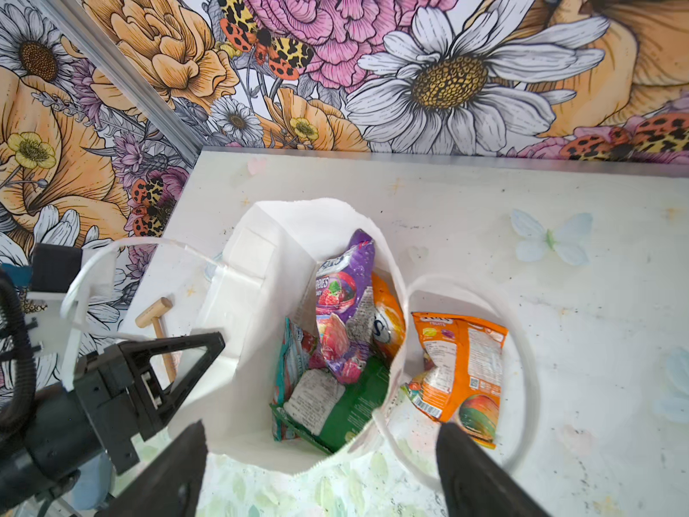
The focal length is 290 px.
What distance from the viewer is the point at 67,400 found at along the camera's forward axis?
16.9 centimetres

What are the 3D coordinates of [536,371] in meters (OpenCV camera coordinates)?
(0.252, 0.141, 0.399)

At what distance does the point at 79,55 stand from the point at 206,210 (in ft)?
1.105

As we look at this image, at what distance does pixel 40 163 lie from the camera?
1.606 feet

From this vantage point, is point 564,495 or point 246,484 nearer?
point 564,495

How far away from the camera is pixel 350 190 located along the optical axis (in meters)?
0.581

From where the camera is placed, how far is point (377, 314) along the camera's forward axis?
30.4cm

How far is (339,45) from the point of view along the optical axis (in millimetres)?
444

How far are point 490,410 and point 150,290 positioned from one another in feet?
2.220

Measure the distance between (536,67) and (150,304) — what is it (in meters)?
0.772

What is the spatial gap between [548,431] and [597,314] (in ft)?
0.521

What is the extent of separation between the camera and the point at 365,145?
2.016ft

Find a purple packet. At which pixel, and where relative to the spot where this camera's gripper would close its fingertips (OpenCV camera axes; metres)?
[343, 287], offset (0.007, -0.027, 0.201)

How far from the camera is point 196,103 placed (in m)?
0.641

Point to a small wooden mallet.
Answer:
(159, 331)

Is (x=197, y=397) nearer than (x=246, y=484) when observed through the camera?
Yes

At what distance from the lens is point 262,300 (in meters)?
0.278

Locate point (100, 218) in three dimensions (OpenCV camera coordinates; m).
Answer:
(-0.531, -0.081, 0.591)

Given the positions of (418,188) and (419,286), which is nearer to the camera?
(419,286)
